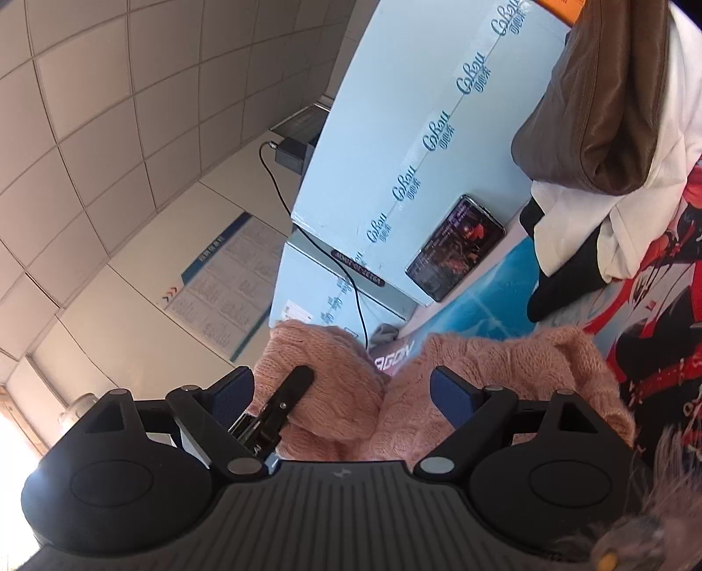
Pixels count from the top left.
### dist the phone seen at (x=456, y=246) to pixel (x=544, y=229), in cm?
about 22.3 cm

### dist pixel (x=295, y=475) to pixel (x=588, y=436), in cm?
about 6.6 cm

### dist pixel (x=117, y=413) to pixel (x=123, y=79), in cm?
about 227.4 cm

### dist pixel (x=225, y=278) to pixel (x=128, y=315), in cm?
about 87.5 cm

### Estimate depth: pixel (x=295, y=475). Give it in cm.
about 5.4 cm

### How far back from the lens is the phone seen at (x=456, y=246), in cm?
about 42.3 cm

